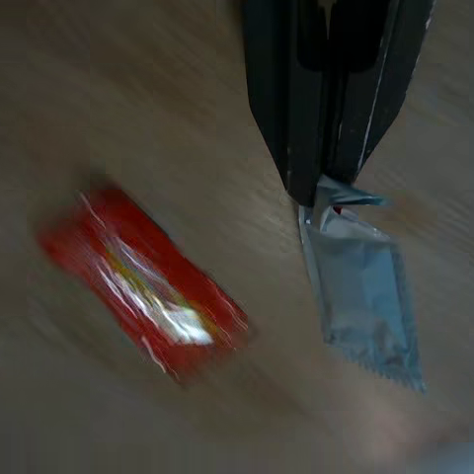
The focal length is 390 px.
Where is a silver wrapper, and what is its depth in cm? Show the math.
Pixel: (362, 286)
Edge pixels: (316, 297), (405, 276)
Size in the image = sqrt((405 - 316)^2 + (297 - 276)^2) = 91 px
Physical size: about 3.2 cm
Distance from the camera = focal length * physical size / size in the image = 390 * 3.2 / 91 = 13.7 cm
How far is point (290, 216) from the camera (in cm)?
12.6
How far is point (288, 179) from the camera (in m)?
0.088
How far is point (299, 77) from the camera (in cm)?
6.6
